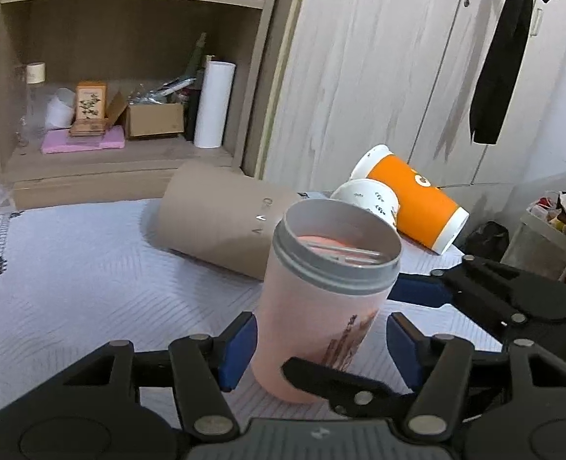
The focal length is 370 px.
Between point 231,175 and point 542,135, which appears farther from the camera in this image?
point 542,135

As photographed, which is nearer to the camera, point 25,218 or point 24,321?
point 24,321

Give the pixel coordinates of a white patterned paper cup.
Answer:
(367,202)

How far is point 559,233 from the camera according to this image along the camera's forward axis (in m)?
0.81

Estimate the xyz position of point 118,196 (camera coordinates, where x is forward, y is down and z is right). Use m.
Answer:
(0.597, -0.060, -0.291)

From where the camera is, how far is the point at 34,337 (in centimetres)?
19.5

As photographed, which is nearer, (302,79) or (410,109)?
(302,79)

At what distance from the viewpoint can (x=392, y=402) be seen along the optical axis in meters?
0.12

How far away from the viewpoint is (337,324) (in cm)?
15.7

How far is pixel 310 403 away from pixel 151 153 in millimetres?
585

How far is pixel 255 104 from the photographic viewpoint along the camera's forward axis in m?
0.65

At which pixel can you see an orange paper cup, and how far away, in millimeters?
[416,202], 382 millimeters

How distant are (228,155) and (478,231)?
0.98 metres

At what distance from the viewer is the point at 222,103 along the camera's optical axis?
0.69 meters

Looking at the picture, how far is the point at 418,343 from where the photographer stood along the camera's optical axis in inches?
4.20

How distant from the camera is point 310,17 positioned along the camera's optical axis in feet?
1.75

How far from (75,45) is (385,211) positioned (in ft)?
2.50

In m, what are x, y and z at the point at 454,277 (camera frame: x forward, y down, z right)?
(0.195, 0.028, 0.100)

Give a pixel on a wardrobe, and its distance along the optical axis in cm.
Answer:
(411, 55), 65.9 cm

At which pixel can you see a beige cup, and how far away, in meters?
(221, 226), 0.262 meters

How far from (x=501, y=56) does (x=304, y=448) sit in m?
0.86
